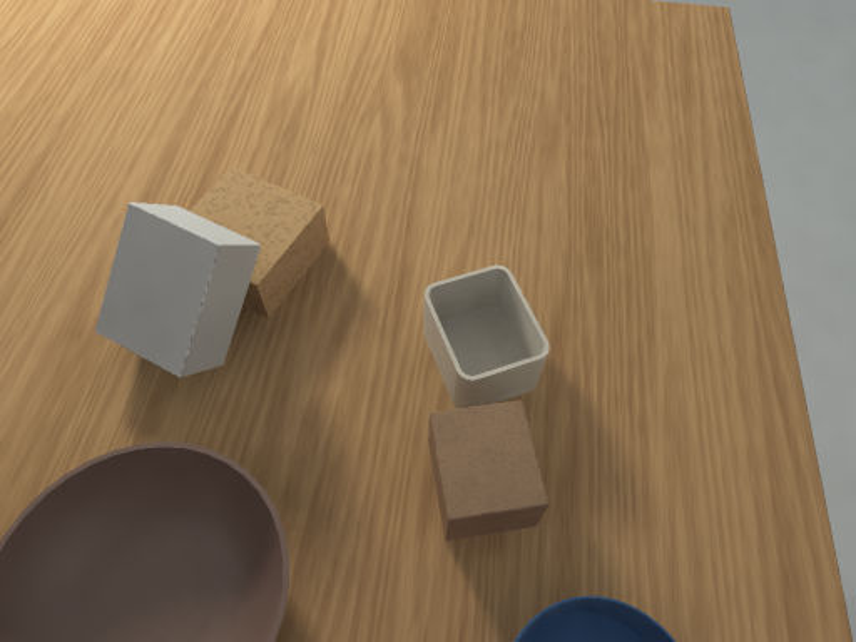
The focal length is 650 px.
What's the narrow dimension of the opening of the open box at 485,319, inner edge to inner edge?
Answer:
2.1 inches
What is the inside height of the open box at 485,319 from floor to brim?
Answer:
1.7 inches
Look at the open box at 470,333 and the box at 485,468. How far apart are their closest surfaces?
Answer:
0.6 inches
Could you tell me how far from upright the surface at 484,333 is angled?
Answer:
90 degrees
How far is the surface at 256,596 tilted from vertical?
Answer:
48 degrees
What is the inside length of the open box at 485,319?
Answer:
2.7 inches
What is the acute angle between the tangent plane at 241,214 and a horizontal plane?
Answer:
0 degrees
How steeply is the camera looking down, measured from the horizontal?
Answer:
58 degrees
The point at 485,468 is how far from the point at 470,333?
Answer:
4.6 inches
